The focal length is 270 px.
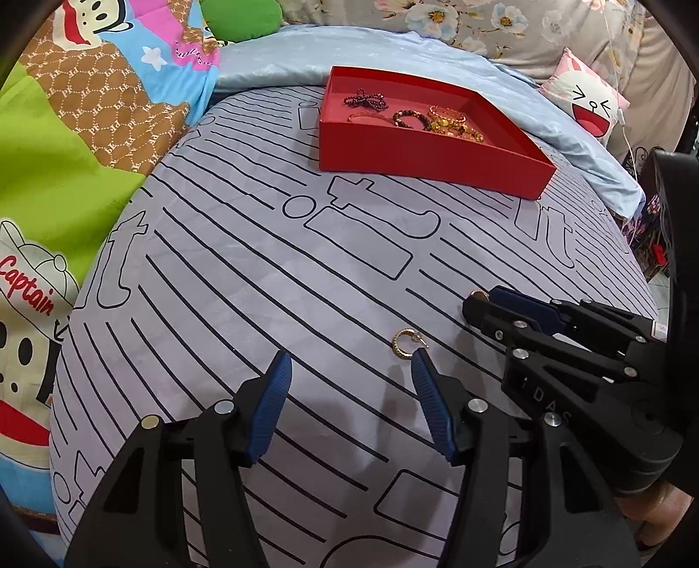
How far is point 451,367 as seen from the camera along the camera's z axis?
14.2 centimetres

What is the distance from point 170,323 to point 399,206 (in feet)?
0.61

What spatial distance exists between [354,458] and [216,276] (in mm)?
134

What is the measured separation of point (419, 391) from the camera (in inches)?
4.22

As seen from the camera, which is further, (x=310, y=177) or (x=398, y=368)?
(x=310, y=177)

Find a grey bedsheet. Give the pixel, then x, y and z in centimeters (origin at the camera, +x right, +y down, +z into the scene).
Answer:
(261, 271), at (-5.5, -0.8, 16.3)

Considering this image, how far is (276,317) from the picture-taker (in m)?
0.15

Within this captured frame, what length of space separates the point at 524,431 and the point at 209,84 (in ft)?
1.73

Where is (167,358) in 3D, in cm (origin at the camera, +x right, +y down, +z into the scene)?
(-10.6, 4.3, 12.6)

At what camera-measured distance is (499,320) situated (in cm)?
12.7

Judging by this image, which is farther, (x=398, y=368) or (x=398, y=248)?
(x=398, y=248)

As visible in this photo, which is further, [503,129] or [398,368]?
[503,129]

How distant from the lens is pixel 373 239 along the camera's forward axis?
0.18 m

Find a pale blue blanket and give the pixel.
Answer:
(271,57)

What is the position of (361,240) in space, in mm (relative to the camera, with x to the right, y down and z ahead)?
(8, -30, 183)

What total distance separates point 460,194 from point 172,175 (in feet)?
0.91

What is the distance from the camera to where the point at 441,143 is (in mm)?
191

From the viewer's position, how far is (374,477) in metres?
0.11

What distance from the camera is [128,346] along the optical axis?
0.405 feet
